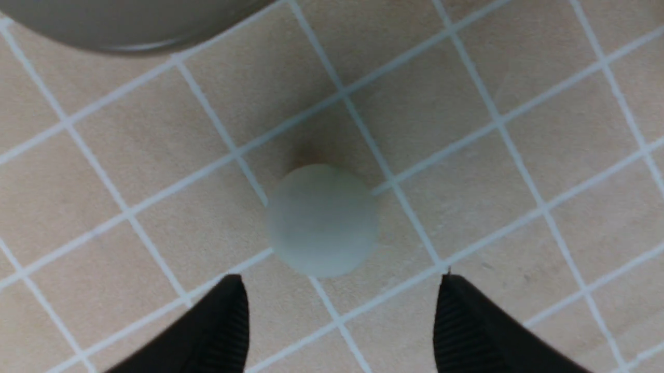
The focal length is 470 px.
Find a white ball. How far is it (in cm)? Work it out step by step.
Position in the image: (321, 206)
Edges: (322, 164), (322, 276)
Apparent size = 276 − 164 = 112 px
Actual size ≈ 4.0 cm
Depth = focal length × actual size ÷ apparent size = 470 × 4.0 ÷ 112 = 16.8 cm
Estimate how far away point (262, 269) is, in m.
0.186
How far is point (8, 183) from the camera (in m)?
0.176
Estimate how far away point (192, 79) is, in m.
0.174
